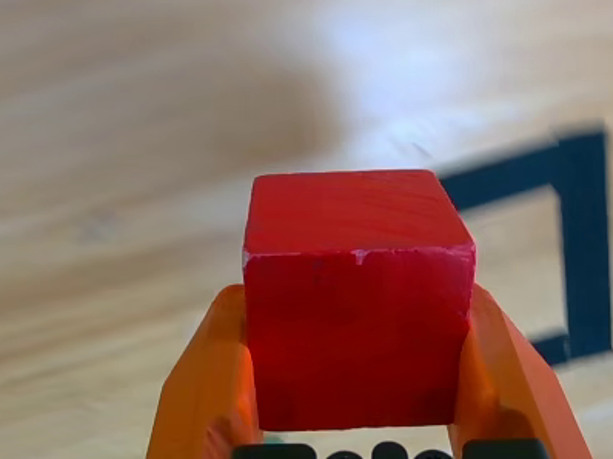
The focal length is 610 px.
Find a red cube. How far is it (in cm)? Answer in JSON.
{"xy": [359, 257], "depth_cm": 10.8}
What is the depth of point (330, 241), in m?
0.110
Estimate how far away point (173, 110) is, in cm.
19.2
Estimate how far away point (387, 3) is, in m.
0.186
